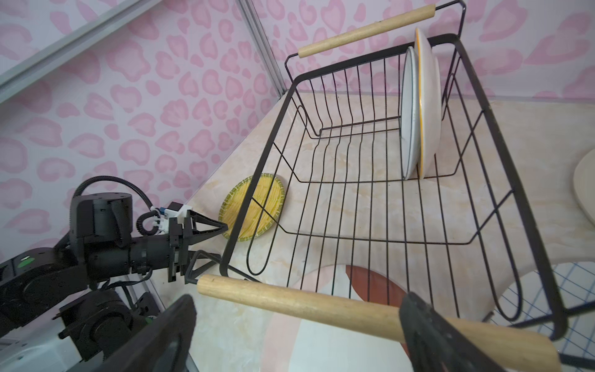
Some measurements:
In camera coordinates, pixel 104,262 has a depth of 31.5 centimeters.
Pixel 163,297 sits 46.4 centimeters from the camera.
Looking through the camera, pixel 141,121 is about 57.1 centimeters away.
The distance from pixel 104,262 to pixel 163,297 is 19.4 centimeters.
